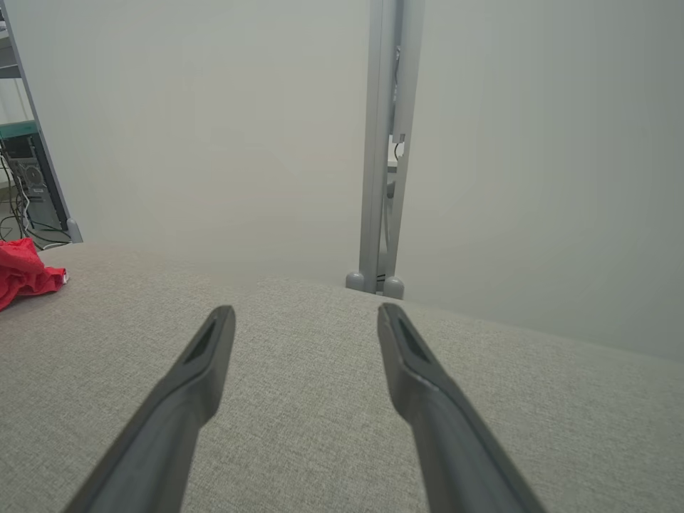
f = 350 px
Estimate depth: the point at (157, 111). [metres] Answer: ~0.722 m.
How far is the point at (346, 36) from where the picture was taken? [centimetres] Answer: ~54.4 cm.
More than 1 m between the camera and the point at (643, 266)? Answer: No.
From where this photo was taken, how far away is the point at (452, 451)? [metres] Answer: ~0.066 m.
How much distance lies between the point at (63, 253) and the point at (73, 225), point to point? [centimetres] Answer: ~67.7 cm.
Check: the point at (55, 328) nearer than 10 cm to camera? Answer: No.
